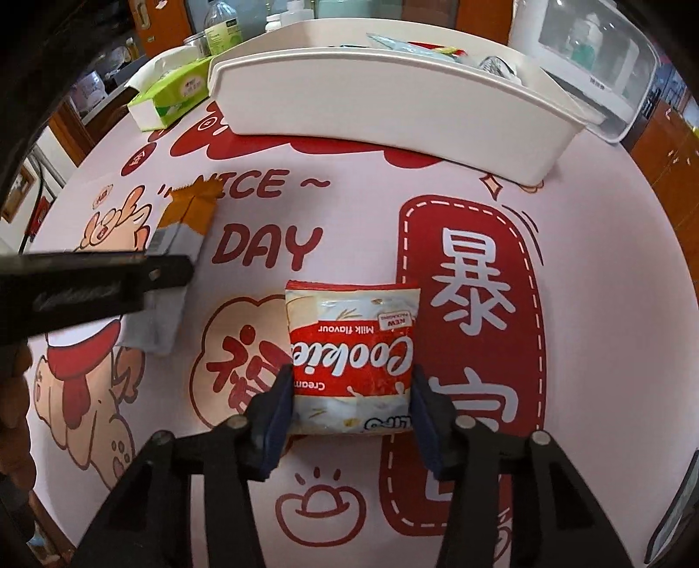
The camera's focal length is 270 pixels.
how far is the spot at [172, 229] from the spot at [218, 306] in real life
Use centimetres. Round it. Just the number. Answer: 6
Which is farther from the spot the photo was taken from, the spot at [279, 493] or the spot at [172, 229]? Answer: spot at [172, 229]
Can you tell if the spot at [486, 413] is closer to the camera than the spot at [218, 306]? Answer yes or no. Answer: yes
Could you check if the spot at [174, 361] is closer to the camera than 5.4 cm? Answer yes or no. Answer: no
